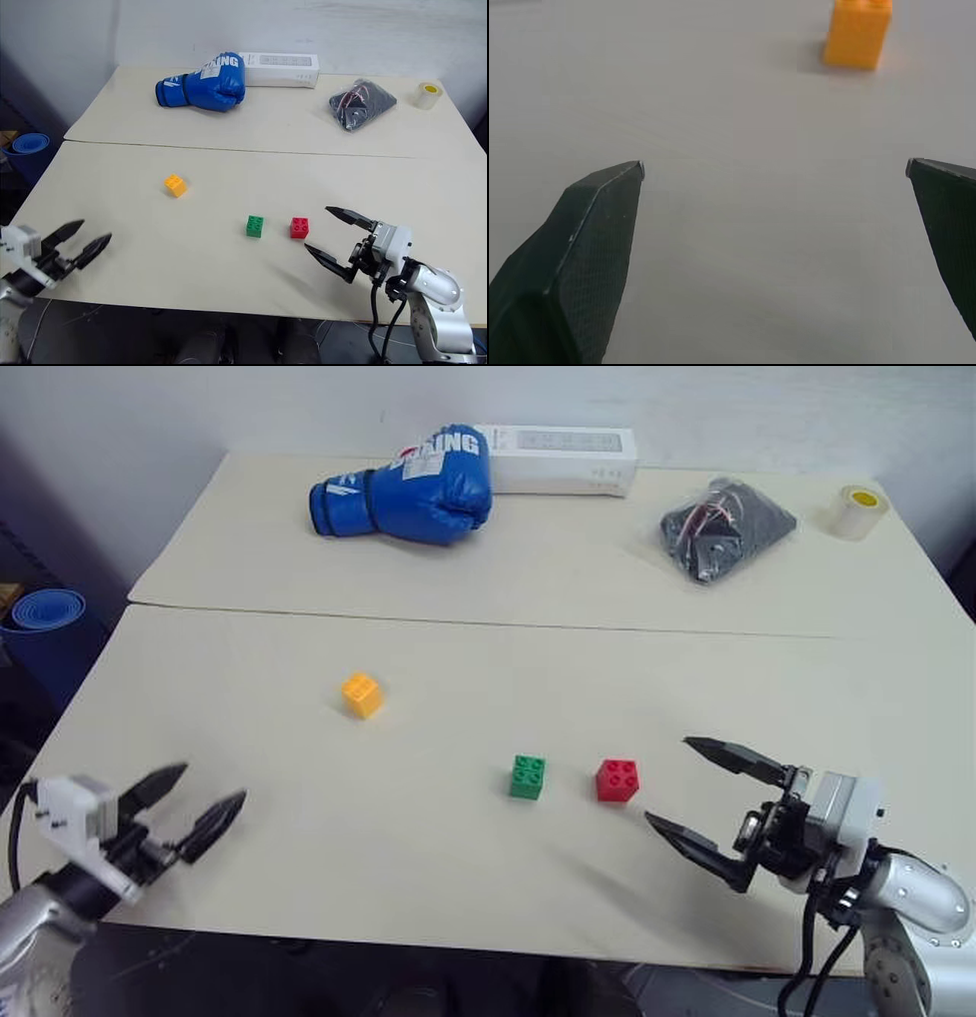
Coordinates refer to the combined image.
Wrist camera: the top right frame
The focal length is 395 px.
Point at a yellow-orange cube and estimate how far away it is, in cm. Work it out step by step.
Position in the image: (859, 24)
Endpoints: (830, 19), (886, 29)
Apparent span = sqrt((886 - 830)^2 + (29 - 19)^2) = 57 px
True span ≈ 3.1 cm
Distance = focal length * true span / apparent span = 395 * 3.1 / 57 = 21.5 cm
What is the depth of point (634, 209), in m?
0.095
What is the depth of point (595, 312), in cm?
6.8
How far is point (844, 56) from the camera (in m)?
0.225
